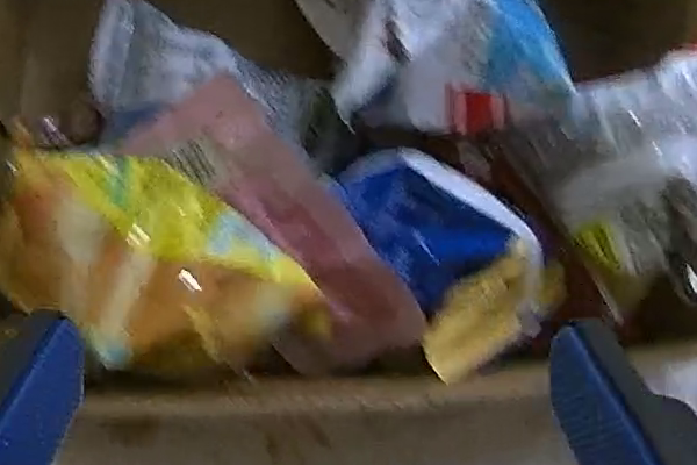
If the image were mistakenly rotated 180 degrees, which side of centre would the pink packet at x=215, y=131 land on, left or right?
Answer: Right
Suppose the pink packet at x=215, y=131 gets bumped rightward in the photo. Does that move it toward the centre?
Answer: Yes
